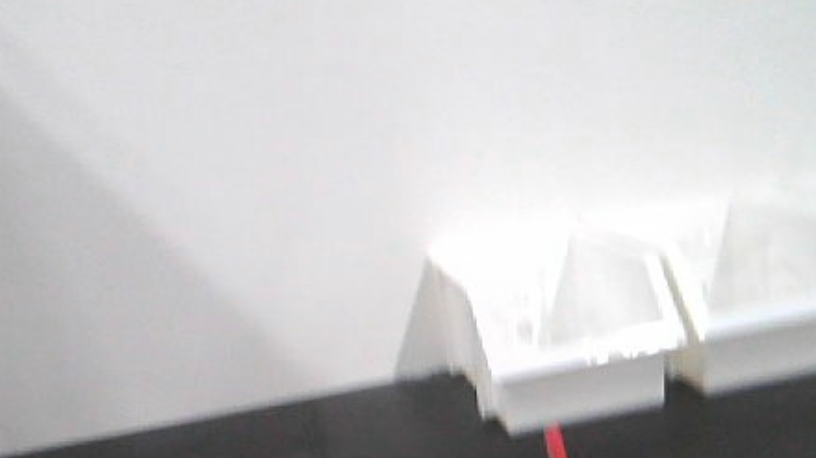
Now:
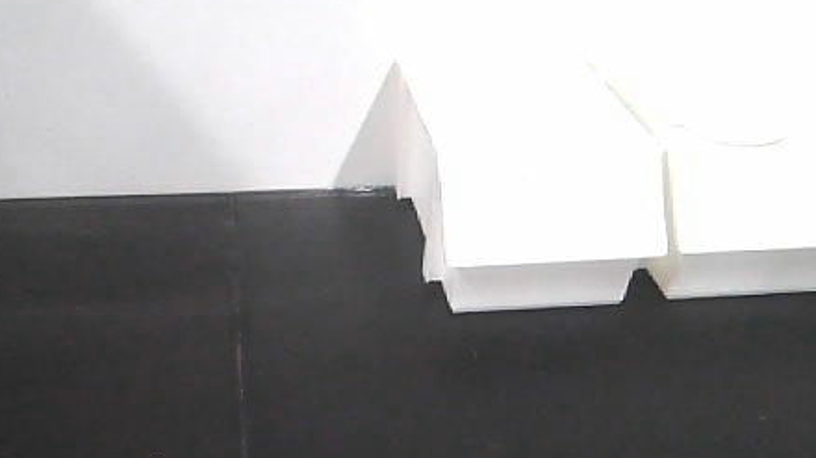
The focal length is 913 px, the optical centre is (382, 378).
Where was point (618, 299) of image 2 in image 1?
[660, 403]
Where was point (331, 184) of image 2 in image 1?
[391, 376]
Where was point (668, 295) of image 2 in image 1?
[706, 396]
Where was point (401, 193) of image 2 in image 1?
[453, 370]
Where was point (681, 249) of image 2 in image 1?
[701, 336]
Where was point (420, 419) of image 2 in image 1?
out of view
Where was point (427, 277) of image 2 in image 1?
[483, 416]
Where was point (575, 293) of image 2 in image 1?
[618, 399]
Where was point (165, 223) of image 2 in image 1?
[252, 424]
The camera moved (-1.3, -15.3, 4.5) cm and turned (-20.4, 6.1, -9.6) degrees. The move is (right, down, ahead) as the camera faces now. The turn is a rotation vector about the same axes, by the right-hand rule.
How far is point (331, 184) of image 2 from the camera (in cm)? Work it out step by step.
In image 1: (391, 376)
Lens distortion: small
Without the rotation = (391, 376) rotated by (20.4, -6.1, 9.6) degrees = (319, 30)
Disparity in y = 30 - 184 = -154 px
Pixels from centre = 30 - 378 = -348 px
Depth = (focal length * move down - pixels from centre * move ahead) / disparity = (913 * (-15.3) - (-348) * 4.5) / (-154) = (-13968.9 - (-1566)) / (-154) = -12402.9 / (-154) = 80.5 cm
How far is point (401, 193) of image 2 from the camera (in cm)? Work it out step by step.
In image 1: (453, 370)
Lens distortion: small
Without the rotation = (453, 370) rotated by (20.4, -6.1, 9.6) degrees = (386, 36)
Disparity in y = 36 - 193 = -157 px
Pixels from centre = 36 - 378 = -342 px
Depth = (focal length * move down - pixels from centre * move ahead) / disparity = (913 * (-15.3) - (-342) * 4.5) / (-157) = (-13968.9 - (-1539)) / (-157) = -12429.9 / (-157) = 79.2 cm
